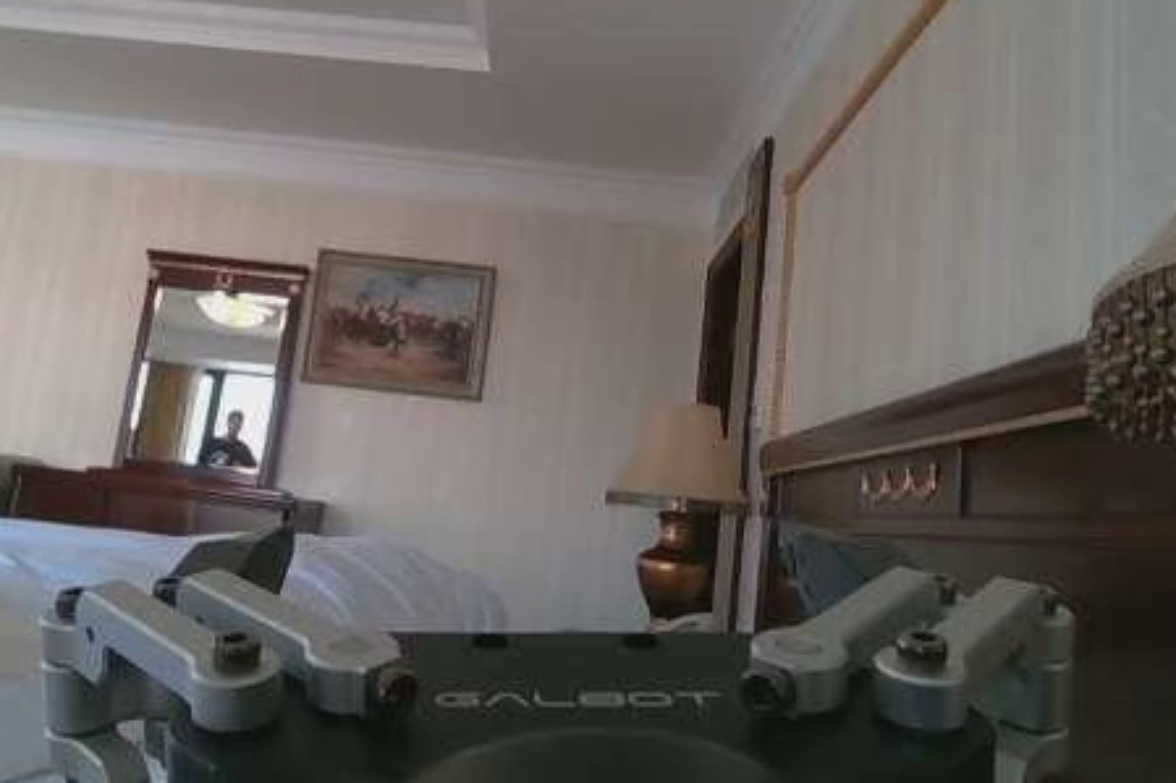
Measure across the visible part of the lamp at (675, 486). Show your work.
True size ≈ 52.4 cm
Edges: (650, 418), (711, 585)
Apparent size = √((711 - 650)² + (585 - 418)²) = 178 px
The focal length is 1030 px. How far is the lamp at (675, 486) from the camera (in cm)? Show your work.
Depth = focal length × true size / apparent size = 1030 × 52.4 / 178 = 303.2 cm
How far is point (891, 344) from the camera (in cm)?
194.5
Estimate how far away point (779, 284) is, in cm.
305.7
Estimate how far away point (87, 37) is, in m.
3.84
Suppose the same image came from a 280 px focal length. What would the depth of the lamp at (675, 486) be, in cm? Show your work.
Depth = focal length × true size / apparent size = 280 × 52.4 / 178 = 82.4 cm
